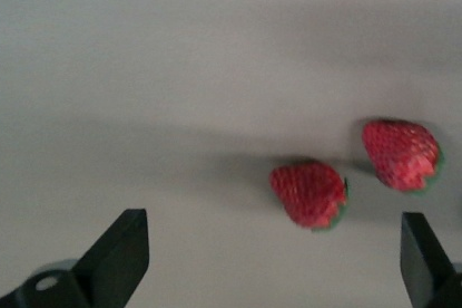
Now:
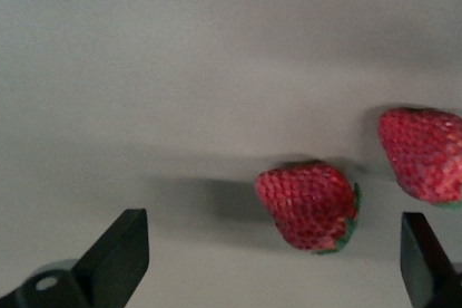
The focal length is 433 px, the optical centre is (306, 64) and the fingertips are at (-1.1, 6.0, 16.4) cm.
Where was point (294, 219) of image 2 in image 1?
[299, 203]
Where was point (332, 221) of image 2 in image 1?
[327, 205]
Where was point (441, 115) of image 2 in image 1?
[408, 125]
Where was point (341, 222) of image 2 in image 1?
[334, 206]
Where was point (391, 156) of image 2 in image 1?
[371, 156]
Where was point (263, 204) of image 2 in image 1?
[274, 192]
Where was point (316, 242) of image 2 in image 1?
[315, 221]
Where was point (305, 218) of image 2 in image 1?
[307, 202]
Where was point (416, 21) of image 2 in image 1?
[400, 42]
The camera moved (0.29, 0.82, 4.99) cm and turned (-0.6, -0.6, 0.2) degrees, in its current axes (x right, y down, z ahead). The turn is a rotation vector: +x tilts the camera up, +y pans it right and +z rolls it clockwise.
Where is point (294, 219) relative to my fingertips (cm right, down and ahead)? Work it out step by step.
Match in image 1: (299, 203)
Lens distortion: small
With the camera's turn undone = (299, 203) rotated by (0.6, 0.6, -0.2) degrees = (304, 198)
Shift in y = 198 - 219 = -21 px
Pixels from centre = 198 - 64 = 134 px
Depth = (focal length * move down - pixels from centre * move ahead) / shift = (433 * 0.82 - 134 * 4.99) / (-21) = (355.06 - 668.66) / (-21) = -313.6 / (-21) = 14.9 cm
Right of the camera = (x - centre x) * depth / focal length = (294 - 306) * 14.9 / 433 = -0.4 cm
Down from the camera = (y - centre y) * depth / focal length = (219 - 64) * 14.9 / 433 = 5.3 cm
From the fingertips = (right, down, depth) - fingertips = (-0.4, 5.3, 14.9) - (-1.1, 6.0, 16.4) = (0.7, -0.7, -1.5) cm
Between the fingers? yes
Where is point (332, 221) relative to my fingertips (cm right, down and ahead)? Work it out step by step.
Match in image 1: (327, 205)
Lens distortion: small
With the camera's turn undone = (327, 205) rotated by (0.6, 0.6, -0.2) degrees = (332, 200)
Shift in y = 200 - 221 = -21 px
Pixels from centre = 200 - 64 = 136 px
Depth = (focal length * move down - pixels from centre * move ahead) / shift = (433 * 0.82 - 136 * 4.99) / (-21) = (355.06 - 678.64) / (-21) = -323.58 / (-21) = 15.4 cm
Right of the camera = (x - centre x) * depth / focal length = (332 - 306) * 15.4 / 433 = 0.9 cm
Down from the camera = (y - centre y) * depth / focal length = (221 - 64) * 15.4 / 433 = 5.6 cm
From the fingertips = (right, down, depth) - fingertips = (0.9, 5.6, 15.4) - (-1.1, 6.0, 16.4) = (2.0, -0.4, -1.0) cm
Between the fingers? yes
